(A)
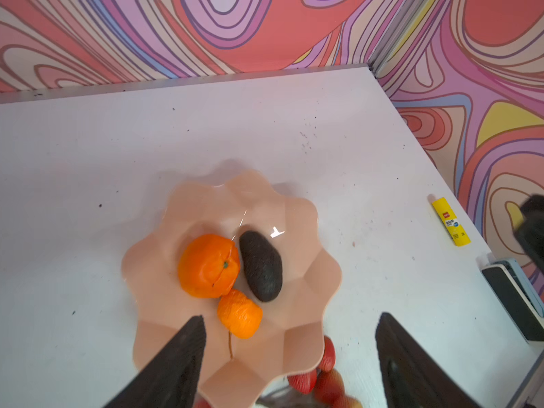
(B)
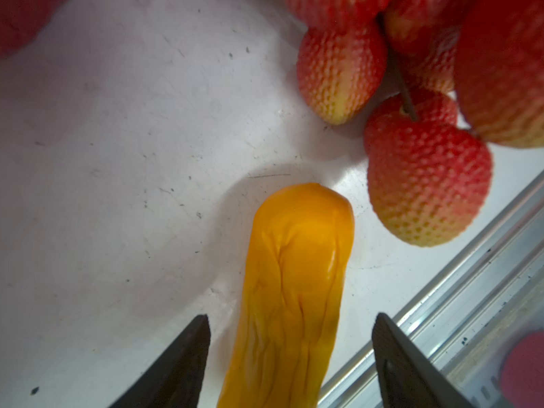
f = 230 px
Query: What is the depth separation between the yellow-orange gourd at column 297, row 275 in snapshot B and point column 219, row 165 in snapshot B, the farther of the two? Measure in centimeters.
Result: Along the viewing axis, point column 219, row 165 in snapshot B lies beyond the yellow-orange gourd at column 297, row 275 in snapshot B by 2.8 cm.
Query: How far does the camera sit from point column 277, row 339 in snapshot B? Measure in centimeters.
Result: Along the camera's viewing axis, point column 277, row 339 in snapshot B is 8.6 cm out.
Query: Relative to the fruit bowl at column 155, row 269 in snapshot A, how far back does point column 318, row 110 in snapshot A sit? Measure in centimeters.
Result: Relative to the camera, point column 318, row 110 in snapshot A is deeper than the fruit bowl at column 155, row 269 in snapshot A by 22.8 cm.
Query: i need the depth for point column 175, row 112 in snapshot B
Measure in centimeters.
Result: Point column 175, row 112 in snapshot B lies at roughly 10.2 cm from the camera.
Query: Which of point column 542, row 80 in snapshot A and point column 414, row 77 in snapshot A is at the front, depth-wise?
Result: Of point column 542, row 80 in snapshot A and point column 414, row 77 in snapshot A, the lower depth value goes to point column 542, row 80 in snapshot A.
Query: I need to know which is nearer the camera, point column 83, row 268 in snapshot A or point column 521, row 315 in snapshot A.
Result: Looking at point column 83, row 268 in snapshot A and point column 521, row 315 in snapshot A, the camera sits closer to point column 83, row 268 in snapshot A.
